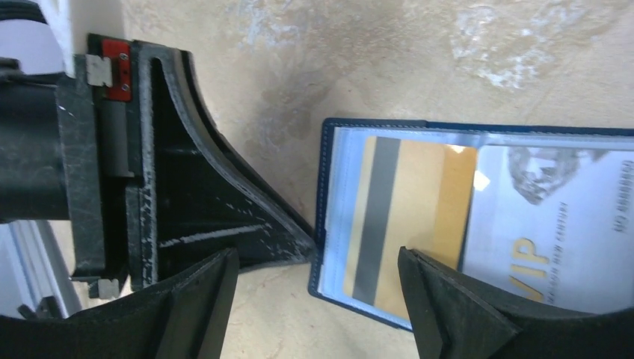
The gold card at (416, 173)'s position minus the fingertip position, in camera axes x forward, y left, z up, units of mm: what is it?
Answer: (4, -46, 31)
